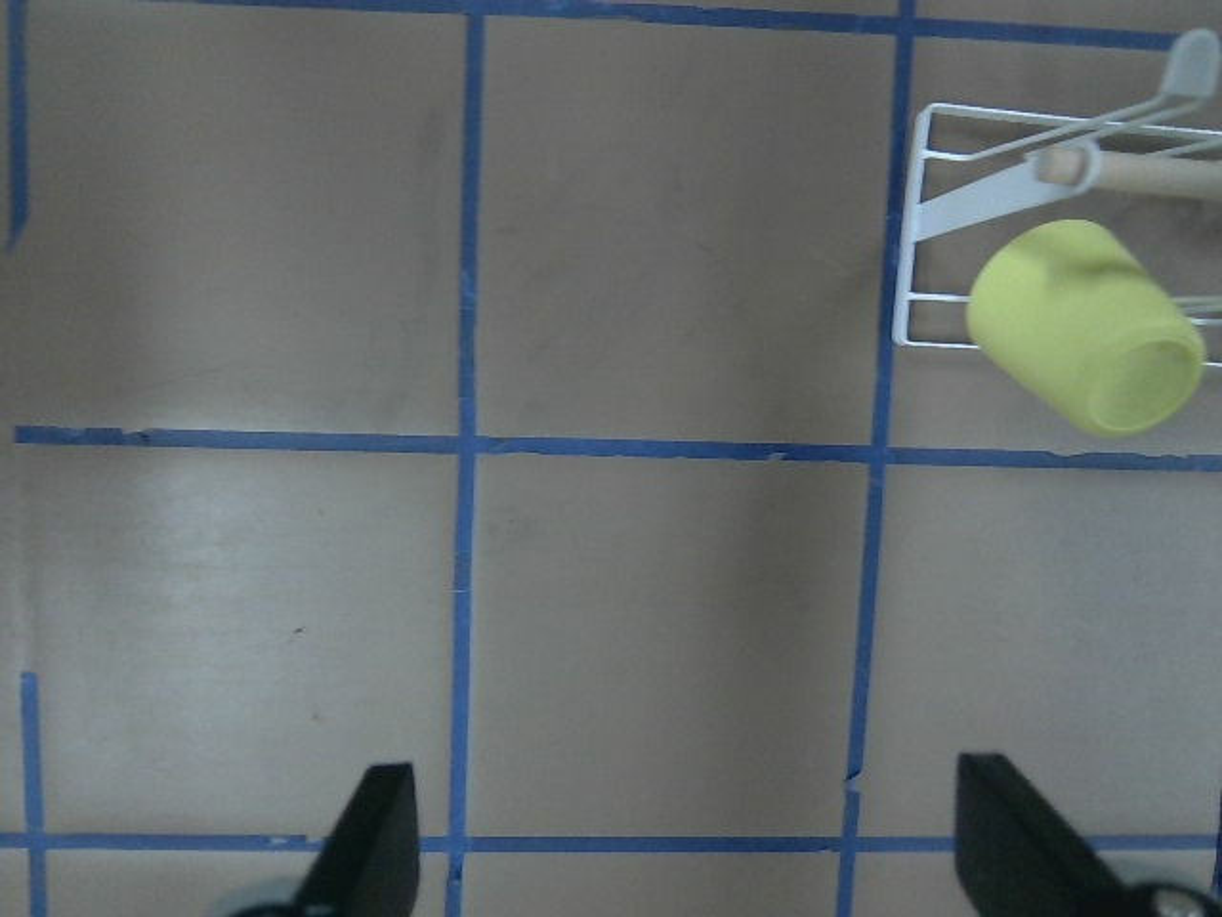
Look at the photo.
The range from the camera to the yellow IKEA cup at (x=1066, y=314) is 14.6 inches.
